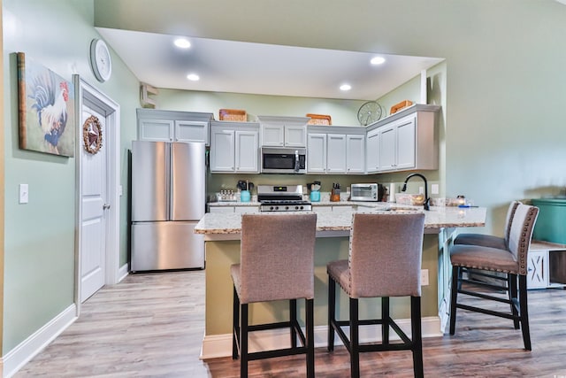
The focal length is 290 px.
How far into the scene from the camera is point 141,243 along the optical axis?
369 centimetres

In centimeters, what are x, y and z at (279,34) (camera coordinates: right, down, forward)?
(-3, -169, 313)

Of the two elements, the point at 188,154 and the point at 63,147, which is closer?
the point at 63,147

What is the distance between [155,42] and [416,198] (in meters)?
3.38

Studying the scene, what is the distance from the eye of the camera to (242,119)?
4.49 metres

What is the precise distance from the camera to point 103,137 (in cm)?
319

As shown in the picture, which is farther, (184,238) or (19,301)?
(184,238)

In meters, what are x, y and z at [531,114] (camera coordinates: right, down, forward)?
(3.01, -0.90, 3.46)

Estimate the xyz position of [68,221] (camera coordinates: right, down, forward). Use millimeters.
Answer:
(-1735, 265, 2318)

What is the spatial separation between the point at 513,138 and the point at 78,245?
4725 mm

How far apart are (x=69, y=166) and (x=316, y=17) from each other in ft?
9.42

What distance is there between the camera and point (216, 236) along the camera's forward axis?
1831 millimetres

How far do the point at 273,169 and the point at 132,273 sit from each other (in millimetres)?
2399

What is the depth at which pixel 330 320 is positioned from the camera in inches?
74.5

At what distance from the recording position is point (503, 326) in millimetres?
2273

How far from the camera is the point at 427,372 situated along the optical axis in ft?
5.63

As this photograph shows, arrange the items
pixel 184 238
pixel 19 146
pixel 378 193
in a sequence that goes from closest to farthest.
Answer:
pixel 19 146 → pixel 184 238 → pixel 378 193

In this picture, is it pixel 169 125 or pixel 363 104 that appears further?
pixel 363 104

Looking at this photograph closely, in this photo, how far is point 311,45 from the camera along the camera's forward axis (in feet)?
10.5

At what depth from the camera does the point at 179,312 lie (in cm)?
256

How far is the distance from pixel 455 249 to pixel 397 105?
2.29 metres

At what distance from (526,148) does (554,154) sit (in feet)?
1.31

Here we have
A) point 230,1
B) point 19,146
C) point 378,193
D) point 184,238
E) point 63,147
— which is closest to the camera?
point 19,146
